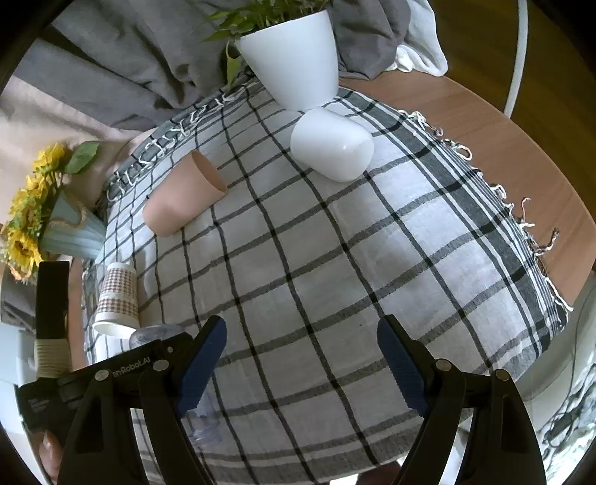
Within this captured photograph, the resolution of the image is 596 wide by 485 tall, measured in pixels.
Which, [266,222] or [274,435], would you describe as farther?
[266,222]

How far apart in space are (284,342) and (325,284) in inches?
2.46

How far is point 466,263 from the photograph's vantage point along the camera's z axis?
0.166m

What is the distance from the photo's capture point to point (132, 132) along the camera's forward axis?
0.380 metres

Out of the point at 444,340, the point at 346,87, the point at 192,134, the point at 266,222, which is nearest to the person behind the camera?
the point at 444,340

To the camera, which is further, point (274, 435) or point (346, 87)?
point (346, 87)

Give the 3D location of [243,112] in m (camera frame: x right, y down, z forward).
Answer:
(-0.109, -0.270, 0.360)

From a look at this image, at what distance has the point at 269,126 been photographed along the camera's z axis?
0.315m

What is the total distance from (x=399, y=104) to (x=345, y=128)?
0.175 meters

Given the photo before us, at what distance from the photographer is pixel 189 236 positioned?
0.278m

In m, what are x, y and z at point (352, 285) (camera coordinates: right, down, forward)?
(0.044, 0.025, 0.194)

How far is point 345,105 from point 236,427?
1.395 ft

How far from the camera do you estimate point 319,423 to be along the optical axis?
15.6 cm

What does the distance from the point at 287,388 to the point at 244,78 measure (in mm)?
519

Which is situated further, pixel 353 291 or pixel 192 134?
pixel 192 134

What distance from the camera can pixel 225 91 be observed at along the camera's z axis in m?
0.364

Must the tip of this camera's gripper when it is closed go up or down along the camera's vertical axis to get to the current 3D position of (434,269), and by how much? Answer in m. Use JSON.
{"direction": "up", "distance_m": 0.026}

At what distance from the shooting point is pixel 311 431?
155 mm

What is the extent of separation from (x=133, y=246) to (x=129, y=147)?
11.01 inches

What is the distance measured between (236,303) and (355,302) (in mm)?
115

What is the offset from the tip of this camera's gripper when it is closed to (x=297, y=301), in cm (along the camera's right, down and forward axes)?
(-0.5, 0.3, 7.4)

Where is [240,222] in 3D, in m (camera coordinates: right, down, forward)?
(-0.070, -0.039, 0.258)

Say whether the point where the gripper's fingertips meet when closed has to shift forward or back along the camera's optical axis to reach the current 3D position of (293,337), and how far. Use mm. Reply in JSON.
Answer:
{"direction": "forward", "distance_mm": 63}

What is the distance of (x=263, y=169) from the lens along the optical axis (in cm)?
27.9

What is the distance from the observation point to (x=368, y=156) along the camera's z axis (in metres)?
0.209

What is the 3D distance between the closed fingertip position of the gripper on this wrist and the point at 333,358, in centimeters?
7.1

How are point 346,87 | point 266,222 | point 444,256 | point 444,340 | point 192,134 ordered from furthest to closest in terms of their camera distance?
point 192,134 > point 346,87 > point 266,222 > point 444,256 > point 444,340
